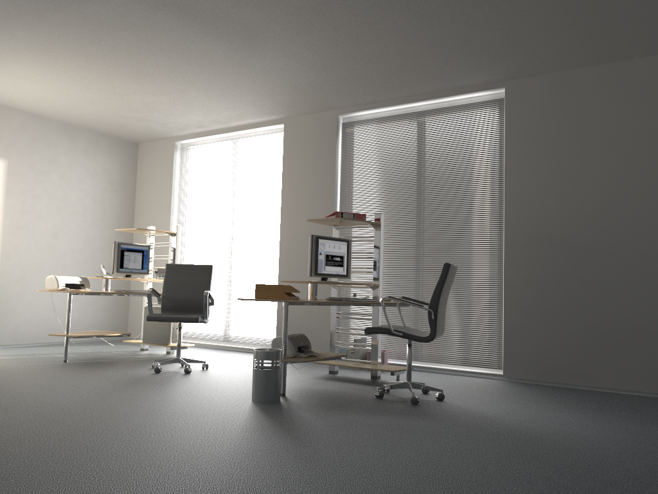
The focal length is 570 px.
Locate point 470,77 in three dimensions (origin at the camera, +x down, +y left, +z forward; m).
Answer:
(-1.70, -1.42, 5.72)

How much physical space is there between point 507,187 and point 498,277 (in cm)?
90

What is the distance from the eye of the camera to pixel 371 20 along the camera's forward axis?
4.60 meters

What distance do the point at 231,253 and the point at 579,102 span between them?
180 inches

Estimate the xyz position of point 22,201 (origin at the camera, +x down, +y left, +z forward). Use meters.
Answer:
(-0.58, 3.90, 7.25)

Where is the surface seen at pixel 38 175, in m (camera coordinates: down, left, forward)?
(-0.94, 3.79, 7.44)

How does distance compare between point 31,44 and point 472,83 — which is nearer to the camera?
point 31,44

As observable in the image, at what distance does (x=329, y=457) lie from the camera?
9.14ft

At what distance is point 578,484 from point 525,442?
0.70 metres

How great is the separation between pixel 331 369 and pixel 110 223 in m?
4.50

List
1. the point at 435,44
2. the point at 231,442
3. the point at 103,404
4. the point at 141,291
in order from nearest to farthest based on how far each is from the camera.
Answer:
the point at 231,442
the point at 103,404
the point at 435,44
the point at 141,291

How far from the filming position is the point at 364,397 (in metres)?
4.42

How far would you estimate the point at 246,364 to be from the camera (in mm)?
6133

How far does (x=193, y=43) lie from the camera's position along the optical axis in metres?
5.12

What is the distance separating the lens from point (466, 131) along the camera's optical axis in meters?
6.03

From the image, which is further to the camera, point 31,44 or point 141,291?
point 141,291

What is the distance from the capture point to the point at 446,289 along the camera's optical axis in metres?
4.44

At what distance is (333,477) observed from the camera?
2.48 metres

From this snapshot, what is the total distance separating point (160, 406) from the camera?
12.6 feet

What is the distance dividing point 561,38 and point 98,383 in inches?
189

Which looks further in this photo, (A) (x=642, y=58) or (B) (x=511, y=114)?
(B) (x=511, y=114)

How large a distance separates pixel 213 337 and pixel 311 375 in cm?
264

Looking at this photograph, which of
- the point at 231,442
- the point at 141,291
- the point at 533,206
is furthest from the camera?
the point at 141,291
